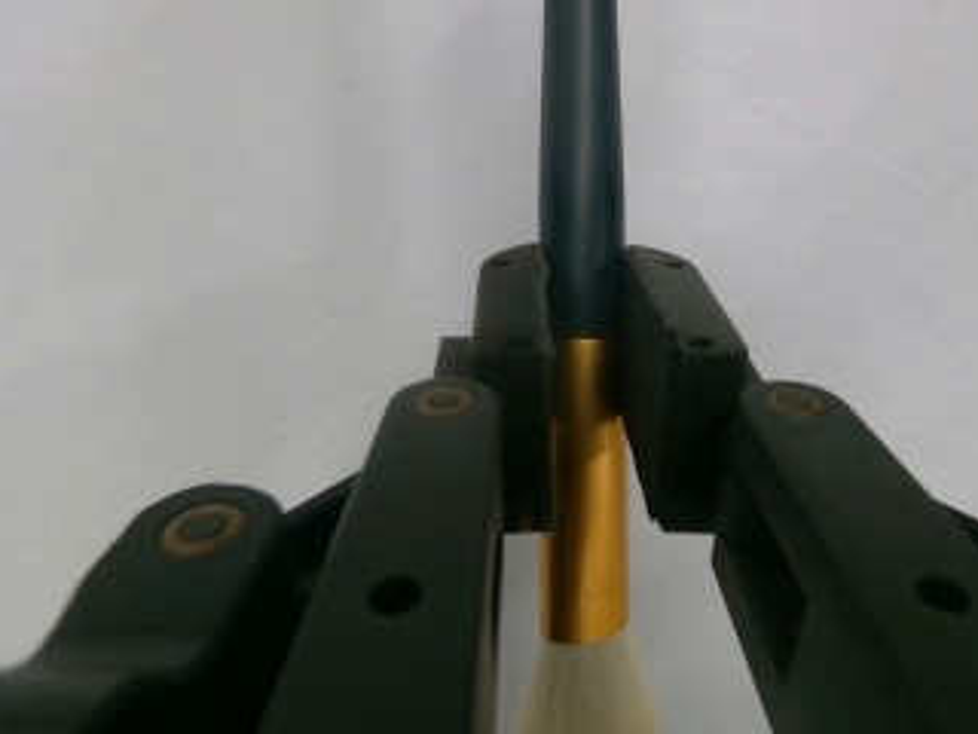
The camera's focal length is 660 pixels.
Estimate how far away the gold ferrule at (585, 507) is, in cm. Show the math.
True size ≈ 4.8 cm
Edge pixels: (585, 341), (585, 643)
Size in the image = 643 − 341 = 302 px
Distance = focal length × true size / size in the image = 660 × 4.8 / 302 = 10.5 cm
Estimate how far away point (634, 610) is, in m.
0.154
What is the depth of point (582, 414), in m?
0.104
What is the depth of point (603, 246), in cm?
10.6
